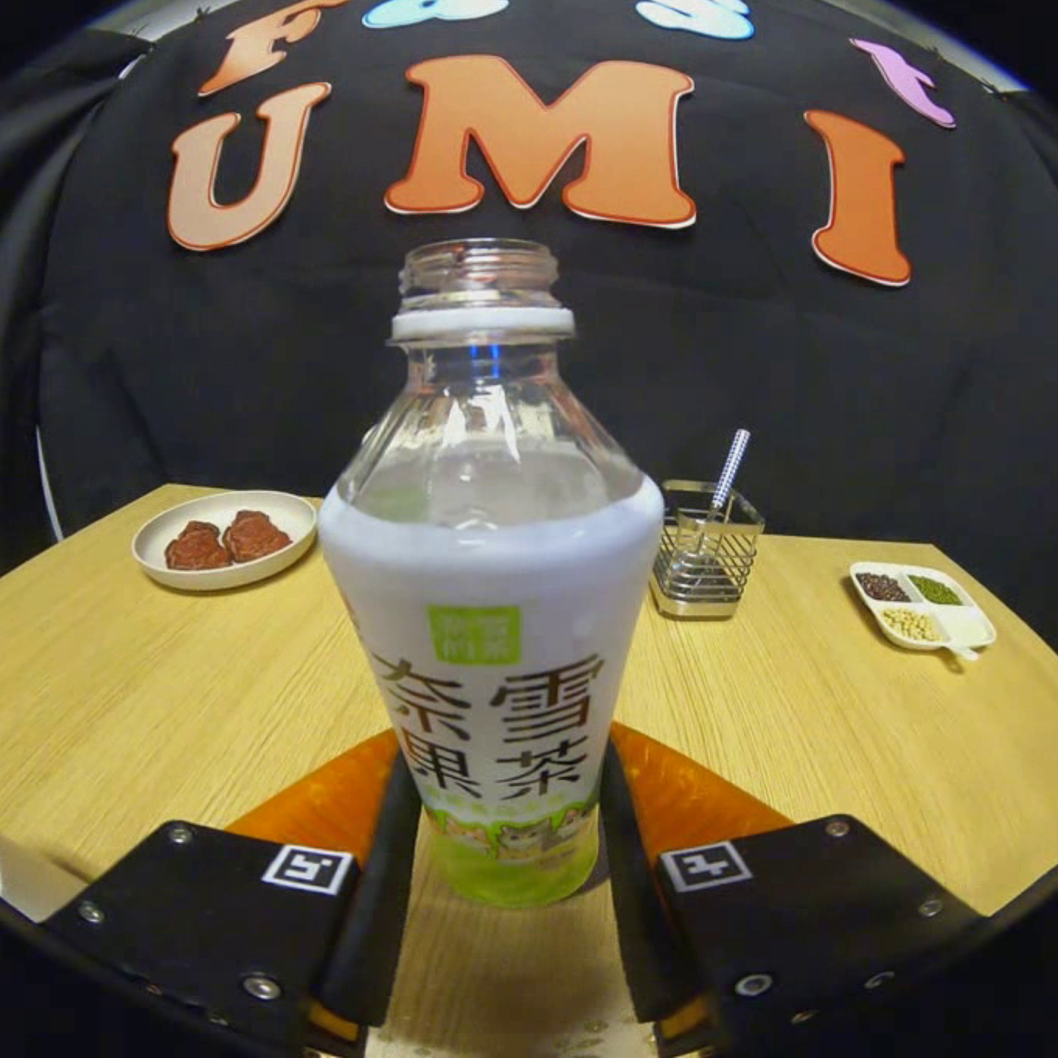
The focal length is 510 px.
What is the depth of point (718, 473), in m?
0.571
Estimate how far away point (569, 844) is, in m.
0.116
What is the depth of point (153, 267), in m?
0.577
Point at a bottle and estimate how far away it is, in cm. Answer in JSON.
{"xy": [493, 508], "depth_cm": 7.1}
